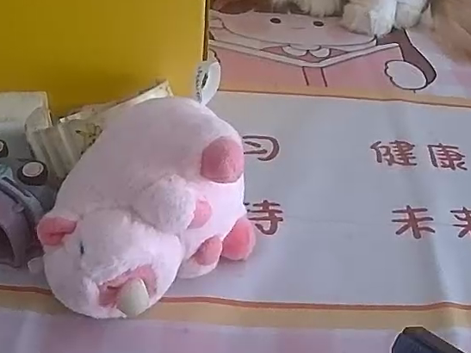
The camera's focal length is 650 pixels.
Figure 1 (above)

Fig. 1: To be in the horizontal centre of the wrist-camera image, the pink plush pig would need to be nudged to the right.
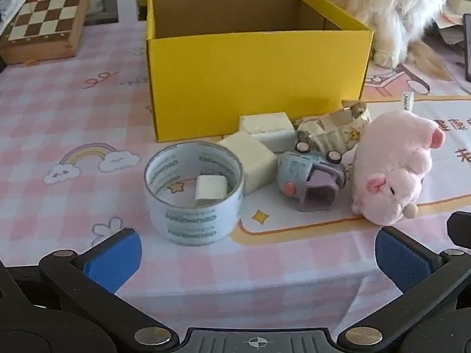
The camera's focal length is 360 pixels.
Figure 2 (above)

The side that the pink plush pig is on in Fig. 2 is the right.
